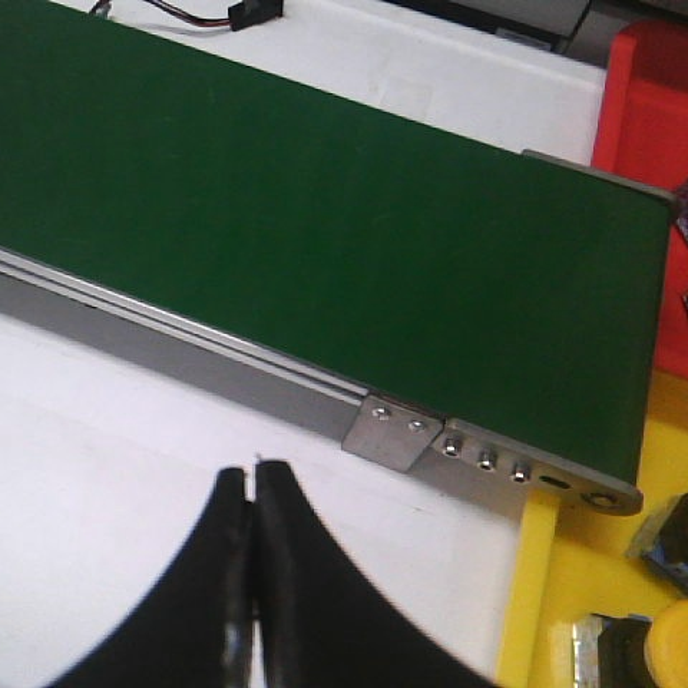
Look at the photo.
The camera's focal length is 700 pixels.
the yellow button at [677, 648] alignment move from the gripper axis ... right 14.4 cm, down 11.8 cm
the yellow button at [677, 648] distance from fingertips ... 20.7 cm
